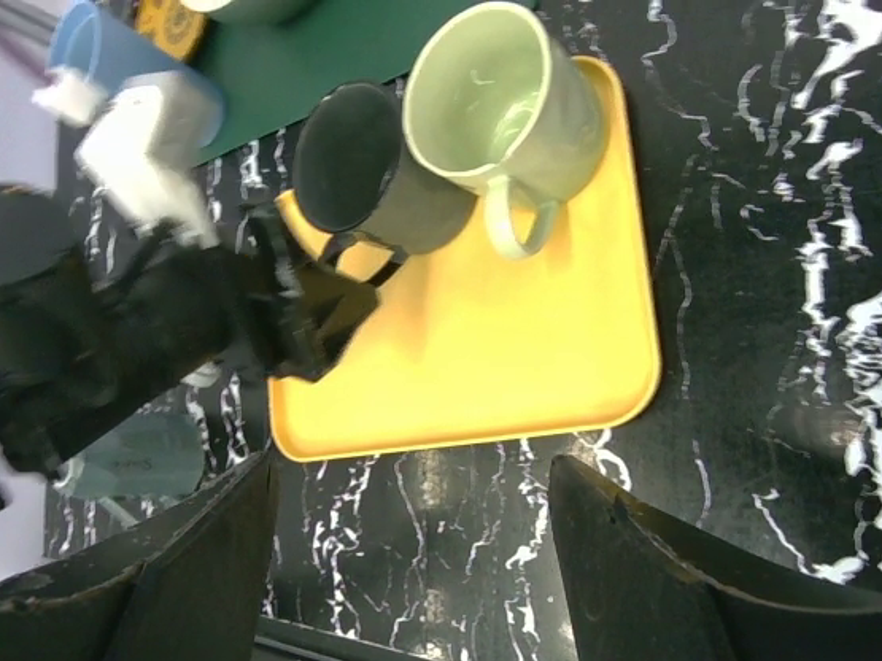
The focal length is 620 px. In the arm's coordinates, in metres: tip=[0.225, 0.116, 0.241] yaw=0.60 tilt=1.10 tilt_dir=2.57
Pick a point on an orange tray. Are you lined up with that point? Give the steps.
Orange tray: at (482, 348)
Going straight down, the gripper lands at: (677, 456)
Error right in the picture ≈ -0.117 m
Error up in the picture ≈ 0.069 m
Picture right, in the arm's axes = (cos(yaw), sin(yaw)) = (cos(0.60), sin(0.60)) = (0.825, 0.565)
Picture up, in the arm's axes = (-sin(yaw), cos(yaw)) = (-0.565, 0.825)
Move = error right × picture right + error up × picture up = -0.117 × (0.825, 0.565) + 0.069 × (-0.565, 0.825) = (-0.136, -0.009) m
Goal = tip + move = (0.225, 0.116) + (-0.136, -0.009) = (0.089, 0.107) m
Length of the move = √((-0.136)² + (-0.009)²) = 0.136 m
Lined up (within 0.02 m)? 0.136 ≥ 0.02, so no
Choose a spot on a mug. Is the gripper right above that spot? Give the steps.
Mug: at (502, 118)
Going straight down, the gripper lands at: (677, 456)
Error right in the picture ≈ -0.087 m
Error up in the picture ≈ 0.209 m
Picture right, in the arm's axes = (cos(yaw), sin(yaw)) = (cos(0.60), sin(0.60)) = (0.825, 0.565)
Picture up, in the arm's axes = (-sin(yaw), cos(yaw)) = (-0.565, 0.825)
Move = error right × picture right + error up × picture up = -0.087 × (0.825, 0.565) + 0.209 × (-0.565, 0.825) = (-0.190, 0.123) m
Goal = tip + move = (0.225, 0.116) + (-0.190, 0.123) = (0.035, 0.239) m
Length of the move = √((-0.190)² + 0.123²) = 0.226 m
Lined up (within 0.02 m)? 0.226 ≥ 0.02, so no
